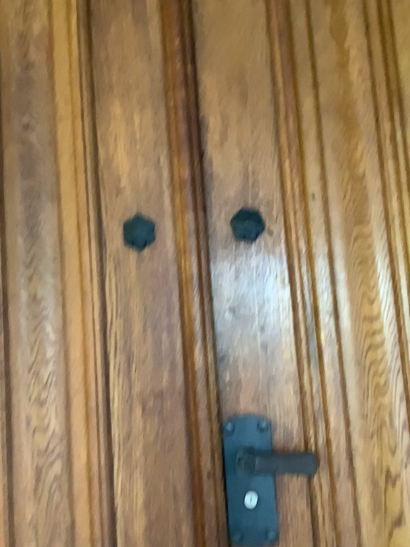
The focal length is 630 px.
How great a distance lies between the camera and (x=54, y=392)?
3.78 ft

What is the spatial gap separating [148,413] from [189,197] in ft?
1.30

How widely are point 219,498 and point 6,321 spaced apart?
50cm

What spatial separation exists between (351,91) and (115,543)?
0.92 meters

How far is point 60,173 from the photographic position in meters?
1.21

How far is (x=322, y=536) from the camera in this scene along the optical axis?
105cm

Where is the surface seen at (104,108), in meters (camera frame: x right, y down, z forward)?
(-0.19, -0.32, 1.22)

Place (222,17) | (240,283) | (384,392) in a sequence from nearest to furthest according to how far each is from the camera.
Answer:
(384,392)
(240,283)
(222,17)

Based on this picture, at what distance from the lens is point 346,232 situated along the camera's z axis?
1.13m

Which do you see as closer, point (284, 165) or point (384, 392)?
point (384, 392)

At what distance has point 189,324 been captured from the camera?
3.66 feet

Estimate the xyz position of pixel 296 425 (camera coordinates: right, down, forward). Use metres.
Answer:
(0.16, 0.27, 1.09)

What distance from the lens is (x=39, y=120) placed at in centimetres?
124

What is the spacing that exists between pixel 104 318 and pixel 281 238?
0.36m

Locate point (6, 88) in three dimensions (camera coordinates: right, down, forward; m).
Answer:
(-0.38, -0.36, 1.24)

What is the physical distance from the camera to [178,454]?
1.10 m

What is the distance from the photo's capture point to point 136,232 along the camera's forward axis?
1177 millimetres

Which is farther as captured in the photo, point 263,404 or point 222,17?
point 222,17

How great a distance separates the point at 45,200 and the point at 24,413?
40 centimetres

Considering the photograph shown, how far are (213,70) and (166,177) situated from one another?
8.9 inches

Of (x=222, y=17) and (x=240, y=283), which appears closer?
(x=240, y=283)

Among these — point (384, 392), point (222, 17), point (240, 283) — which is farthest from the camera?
point (222, 17)

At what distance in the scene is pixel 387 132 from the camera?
1128 millimetres
